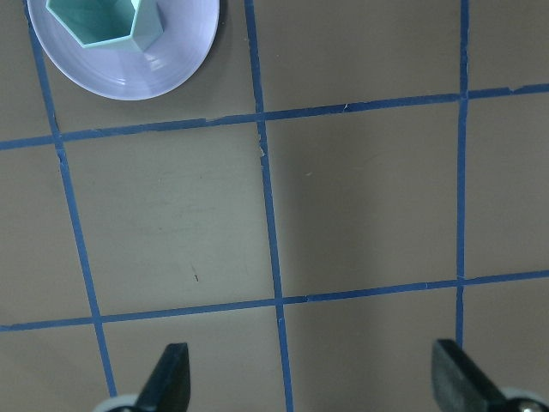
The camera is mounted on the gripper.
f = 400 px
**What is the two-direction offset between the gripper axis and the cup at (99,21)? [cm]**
20cm left, 22cm up.

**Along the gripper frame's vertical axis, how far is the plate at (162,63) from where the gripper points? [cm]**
19cm up.

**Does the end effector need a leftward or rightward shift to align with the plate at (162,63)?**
Left.

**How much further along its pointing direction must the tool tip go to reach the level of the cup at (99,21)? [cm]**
Roughly 28cm.

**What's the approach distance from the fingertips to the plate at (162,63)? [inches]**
Roughly 12in.

